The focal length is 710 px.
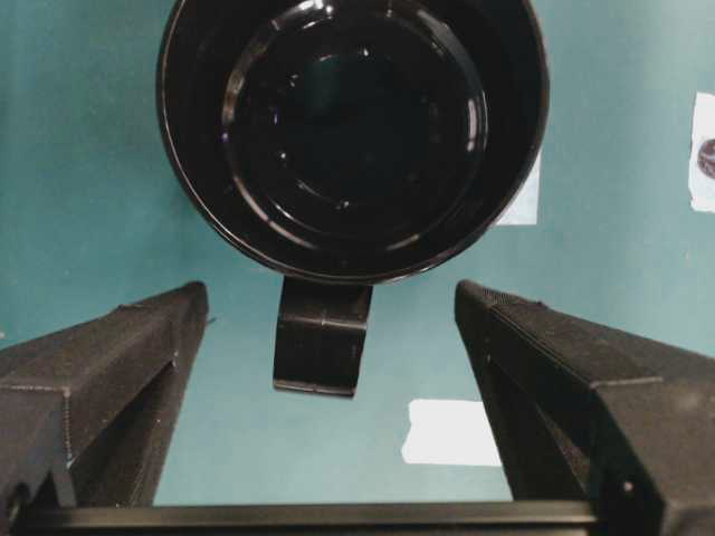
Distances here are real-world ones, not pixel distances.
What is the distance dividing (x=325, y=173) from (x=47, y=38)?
0.087 metres

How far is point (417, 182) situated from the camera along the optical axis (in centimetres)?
17.8

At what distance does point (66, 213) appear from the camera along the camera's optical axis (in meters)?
0.196

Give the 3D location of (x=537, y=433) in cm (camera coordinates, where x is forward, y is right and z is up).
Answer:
(12.2, 3.3, -2.9)

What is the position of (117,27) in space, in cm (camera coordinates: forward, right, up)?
(19.3, -6.2, 6.4)

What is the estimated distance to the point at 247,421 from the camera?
0.197 meters

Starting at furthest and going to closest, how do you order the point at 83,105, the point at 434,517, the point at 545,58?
the point at 83,105 → the point at 545,58 → the point at 434,517

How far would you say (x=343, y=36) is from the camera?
176mm

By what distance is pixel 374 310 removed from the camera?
19.5 cm

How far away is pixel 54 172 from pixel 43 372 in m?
0.118

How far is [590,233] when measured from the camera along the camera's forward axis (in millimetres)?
191

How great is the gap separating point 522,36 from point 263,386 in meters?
0.115

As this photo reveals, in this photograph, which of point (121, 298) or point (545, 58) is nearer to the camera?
point (545, 58)

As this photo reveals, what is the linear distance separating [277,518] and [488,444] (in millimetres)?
131

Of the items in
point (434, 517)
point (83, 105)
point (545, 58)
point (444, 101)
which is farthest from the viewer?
point (83, 105)

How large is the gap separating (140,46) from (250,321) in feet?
0.265

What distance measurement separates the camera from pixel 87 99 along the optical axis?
0.637 ft

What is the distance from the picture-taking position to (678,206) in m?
0.190

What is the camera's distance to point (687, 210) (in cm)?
19.0

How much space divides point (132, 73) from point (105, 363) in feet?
0.393

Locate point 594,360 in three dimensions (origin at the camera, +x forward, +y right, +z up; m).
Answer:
(0.095, 0.033, -0.013)

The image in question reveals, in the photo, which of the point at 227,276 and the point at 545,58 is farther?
the point at 227,276
